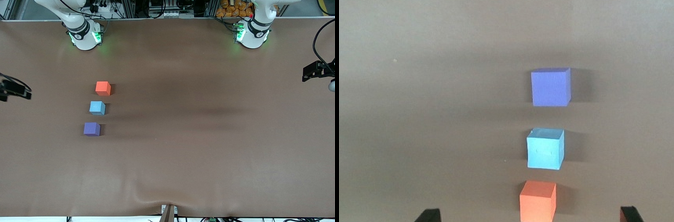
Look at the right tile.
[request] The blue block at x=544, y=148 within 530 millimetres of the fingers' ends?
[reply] Yep
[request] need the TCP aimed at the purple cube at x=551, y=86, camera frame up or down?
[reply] Up
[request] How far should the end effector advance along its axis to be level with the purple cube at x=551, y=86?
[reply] 366 millimetres
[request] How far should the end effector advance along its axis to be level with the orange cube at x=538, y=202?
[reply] 405 millimetres
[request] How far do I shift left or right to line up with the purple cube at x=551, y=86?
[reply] Right: 14 millimetres
